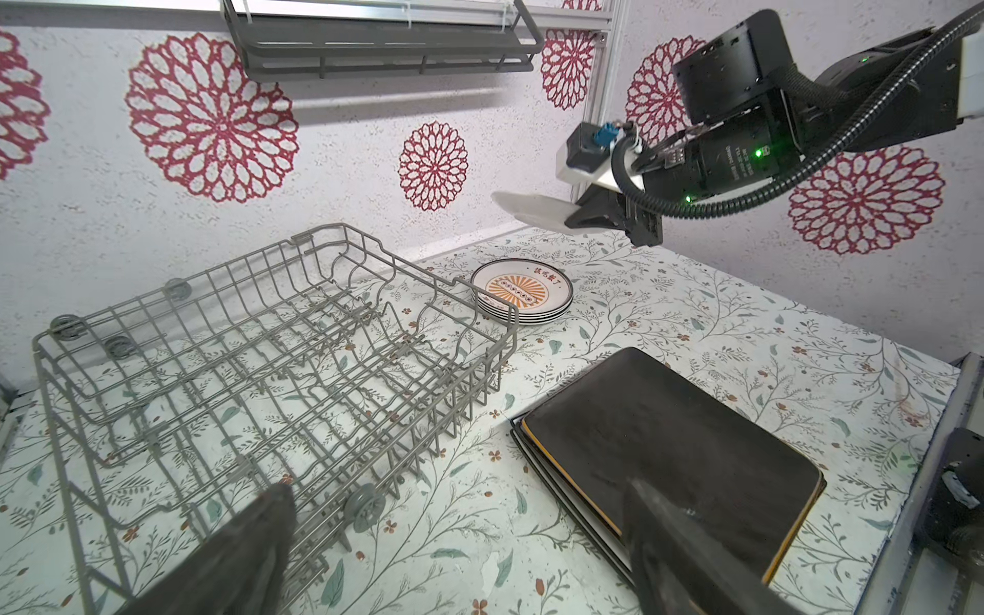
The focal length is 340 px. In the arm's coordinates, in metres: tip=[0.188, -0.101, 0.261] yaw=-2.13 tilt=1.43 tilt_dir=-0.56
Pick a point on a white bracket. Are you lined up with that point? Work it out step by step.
White bracket: at (572, 171)
Spot straight below the gripper: below the picture
Error right in the picture ≈ 0.108 m
Error up in the picture ≈ 0.288 m
Picture right, in the arm's axes = (cos(yaw), sin(yaw)) = (cos(-2.13), sin(-2.13)) = (-0.531, -0.848)
Picture up, in the arm's axes = (-sin(yaw), cos(yaw)) = (0.848, -0.531)
Move = error right × picture right + error up × picture up = 0.108 × (-0.531, -0.848) + 0.288 × (0.848, -0.531) = (0.187, -0.245) m
Goal = tip + move = (0.188, -0.101) + (0.187, -0.245) = (0.375, -0.346) m
Length of the move = √(0.187² + (-0.245)²) = 0.308 m
Lined up (within 0.02 m)? 0.308 ≥ 0.02, so no
